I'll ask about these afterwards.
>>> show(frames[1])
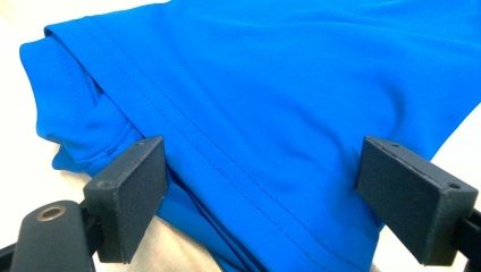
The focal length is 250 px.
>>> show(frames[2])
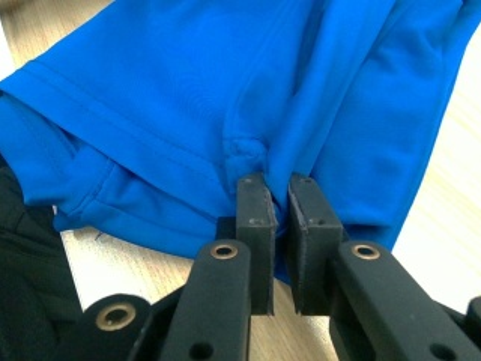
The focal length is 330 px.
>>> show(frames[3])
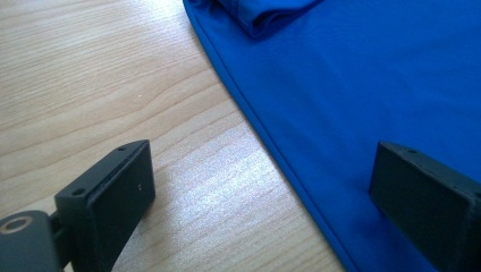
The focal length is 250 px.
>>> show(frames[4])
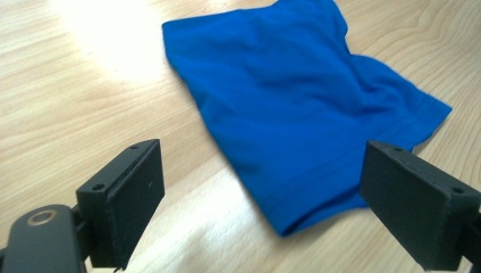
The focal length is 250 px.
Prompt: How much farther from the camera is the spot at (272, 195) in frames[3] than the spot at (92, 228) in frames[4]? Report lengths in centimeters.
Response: 3.6 cm.

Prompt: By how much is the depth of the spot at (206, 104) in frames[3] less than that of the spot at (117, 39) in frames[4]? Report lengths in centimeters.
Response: 11.8 cm.

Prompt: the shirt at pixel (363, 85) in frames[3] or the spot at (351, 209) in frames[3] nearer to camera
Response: The spot at (351, 209) in frames[3].

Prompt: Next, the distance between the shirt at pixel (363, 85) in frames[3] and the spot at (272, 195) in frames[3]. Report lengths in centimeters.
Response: ~7.5 cm.

